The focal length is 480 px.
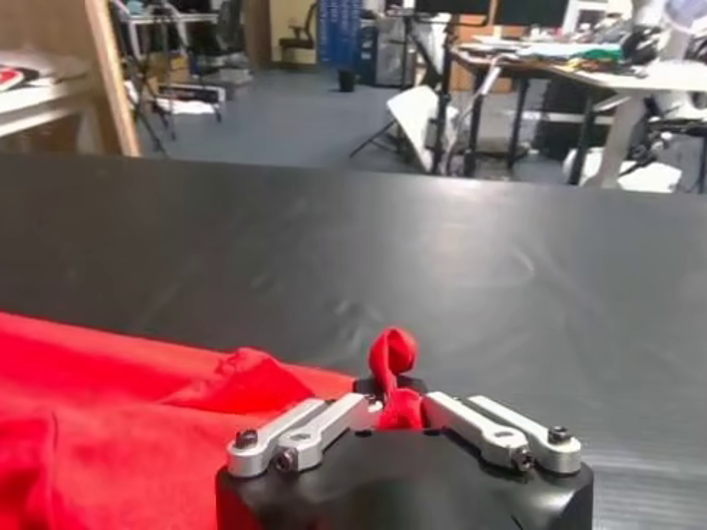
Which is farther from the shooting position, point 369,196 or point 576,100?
point 576,100

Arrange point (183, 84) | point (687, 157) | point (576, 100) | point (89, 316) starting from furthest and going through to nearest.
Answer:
point (183, 84) > point (576, 100) > point (687, 157) > point (89, 316)

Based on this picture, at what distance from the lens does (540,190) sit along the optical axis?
465 mm

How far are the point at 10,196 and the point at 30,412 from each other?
0.311 meters

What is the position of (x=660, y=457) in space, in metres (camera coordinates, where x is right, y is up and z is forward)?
(0.129, -0.081, 0.194)

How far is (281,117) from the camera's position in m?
4.323

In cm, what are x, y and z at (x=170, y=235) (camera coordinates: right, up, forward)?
(-14.1, 2.3, 36.8)

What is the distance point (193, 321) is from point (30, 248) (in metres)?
0.165

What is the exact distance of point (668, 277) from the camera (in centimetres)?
32.3

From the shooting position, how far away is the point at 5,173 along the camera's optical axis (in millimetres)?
475

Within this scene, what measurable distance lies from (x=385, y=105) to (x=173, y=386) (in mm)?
4929

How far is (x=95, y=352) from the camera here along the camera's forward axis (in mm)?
222

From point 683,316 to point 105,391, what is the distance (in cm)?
32.2

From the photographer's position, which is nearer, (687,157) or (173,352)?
(173,352)

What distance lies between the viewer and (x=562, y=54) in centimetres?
148.7

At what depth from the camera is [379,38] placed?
5733 millimetres

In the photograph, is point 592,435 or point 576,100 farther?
point 576,100

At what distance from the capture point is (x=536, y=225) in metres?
0.394

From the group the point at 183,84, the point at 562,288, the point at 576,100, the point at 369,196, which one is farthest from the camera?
the point at 183,84

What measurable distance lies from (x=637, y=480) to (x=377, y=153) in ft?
10.894

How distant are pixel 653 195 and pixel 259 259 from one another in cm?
38.7

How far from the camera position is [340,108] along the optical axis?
470.1 centimetres

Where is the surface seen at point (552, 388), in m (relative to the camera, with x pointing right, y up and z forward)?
(0.098, -0.060, 0.229)
